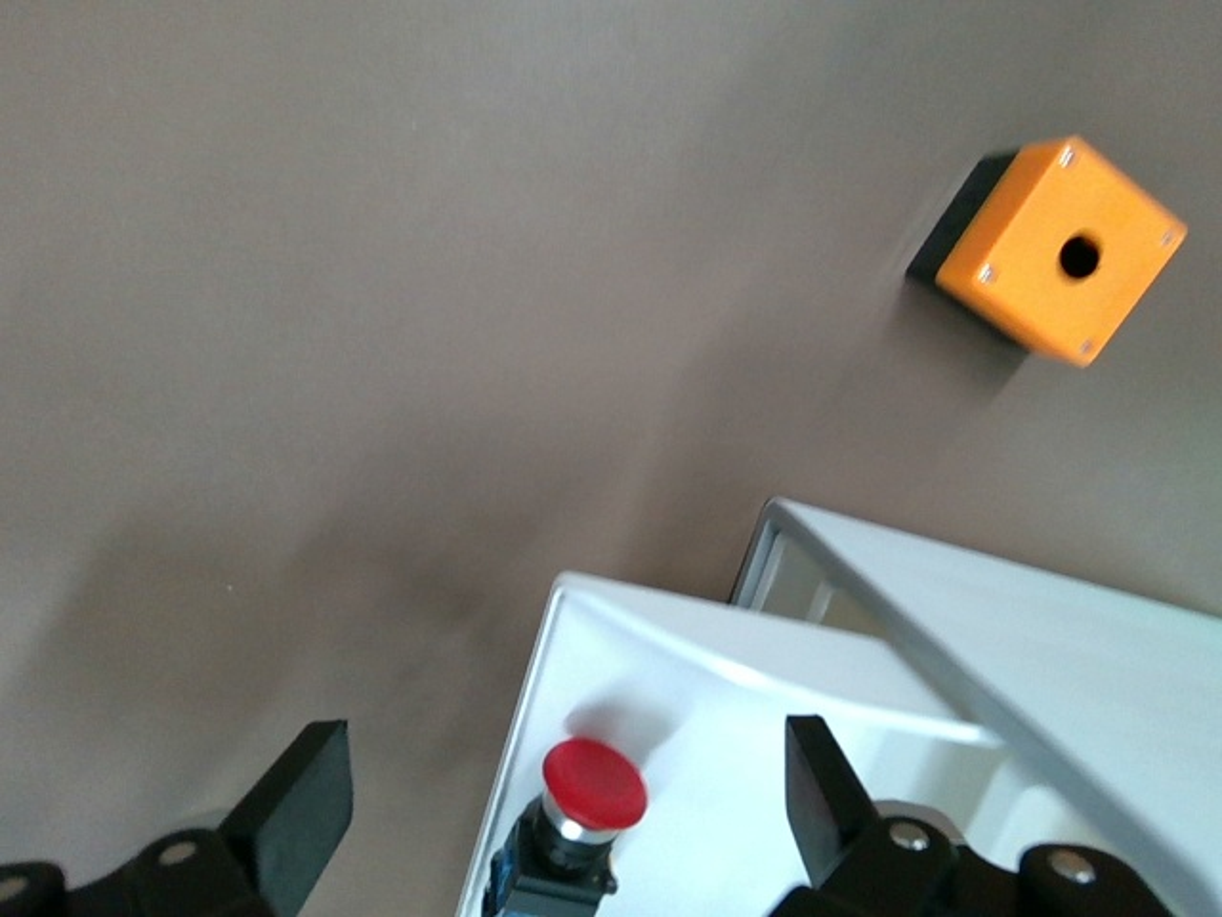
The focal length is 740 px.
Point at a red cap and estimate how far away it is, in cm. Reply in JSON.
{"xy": [596, 784], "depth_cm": 24.6}
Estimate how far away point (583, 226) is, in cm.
36.2
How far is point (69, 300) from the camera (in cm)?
34.3
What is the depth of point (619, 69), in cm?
34.4
